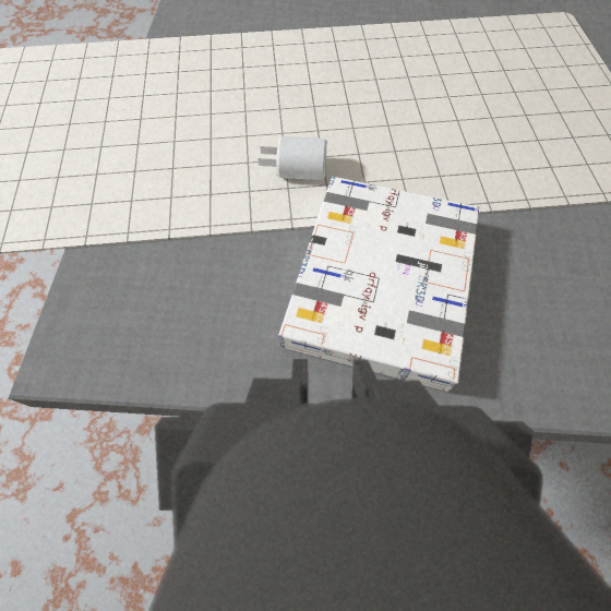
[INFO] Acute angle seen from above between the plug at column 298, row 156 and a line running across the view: 4 degrees
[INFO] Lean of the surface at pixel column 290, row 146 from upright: 88 degrees
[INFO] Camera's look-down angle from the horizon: 64 degrees
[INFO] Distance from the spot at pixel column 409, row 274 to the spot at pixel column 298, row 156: 12.3 cm
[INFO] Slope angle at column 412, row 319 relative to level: 0 degrees
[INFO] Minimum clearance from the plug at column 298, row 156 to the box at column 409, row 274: 1.1 cm
